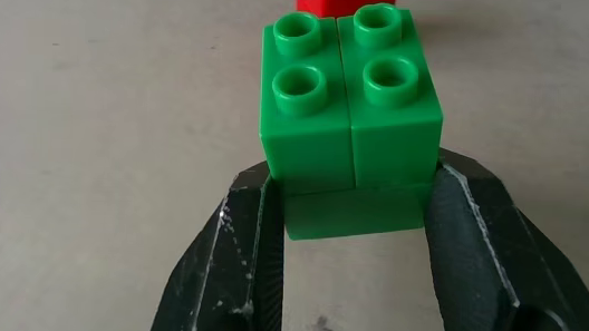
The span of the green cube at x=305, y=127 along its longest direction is 3.9 centimeters.
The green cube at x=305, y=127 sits 8.1 centimeters from the camera.
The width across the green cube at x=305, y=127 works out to 1.7 centimeters.
